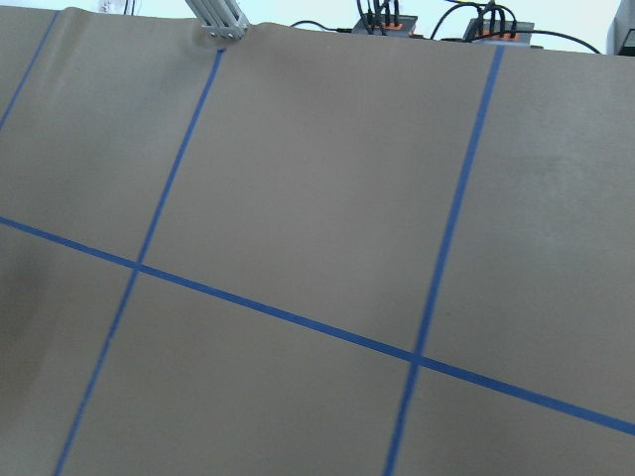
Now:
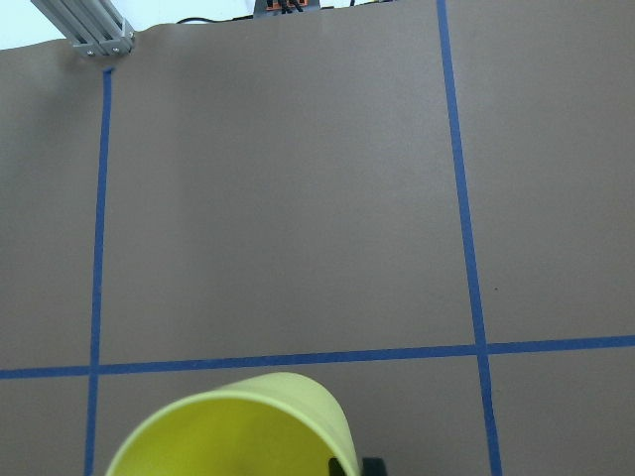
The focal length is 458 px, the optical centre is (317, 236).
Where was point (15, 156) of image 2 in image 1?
[140, 98]
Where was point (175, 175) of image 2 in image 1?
[238, 142]
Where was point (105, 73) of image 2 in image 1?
[218, 51]
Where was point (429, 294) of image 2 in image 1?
[391, 297]
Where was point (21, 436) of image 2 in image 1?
[77, 296]
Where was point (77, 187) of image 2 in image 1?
[171, 133]
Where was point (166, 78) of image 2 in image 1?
[259, 66]
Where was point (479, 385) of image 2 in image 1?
[401, 386]
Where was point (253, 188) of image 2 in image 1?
[289, 170]
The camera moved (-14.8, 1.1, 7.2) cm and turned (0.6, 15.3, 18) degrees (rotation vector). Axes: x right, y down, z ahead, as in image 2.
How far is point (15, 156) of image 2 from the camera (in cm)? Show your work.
Match in image 1: (140, 98)
Lens distortion: small
Corrected for the turn = (140, 98) rotated by (-0.6, -15.3, -18) degrees = (-61, 173)
Parallax in x = -61 - 15 = -76 px
Pixels from centre = -61 - 317 = -378 px
Depth = (focal length · move right - pixels from centre · move ahead) / parallax = (458 · (-14.8) - (-378) · 7.2) / (-76) = (-6778.4 - (-2721.6)) / (-76) = -4056.8 / (-76) = 53.4 cm
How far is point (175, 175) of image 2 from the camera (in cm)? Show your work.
Match in image 1: (238, 142)
Lens distortion: small
Corrected for the turn = (238, 142) rotated by (-0.6, -15.3, -18) degrees = (77, 190)
Parallax in x = 77 - 175 = -98 px
Pixels from centre = 77 - 317 = -240 px
Depth = (focal length · move right - pixels from centre · move ahead) / parallax = (458 · (-14.8) - (-240) · 7.2) / (-98) = (-6778.4 - (-1728)) / (-98) = -5050.4 / (-98) = 51.5 cm
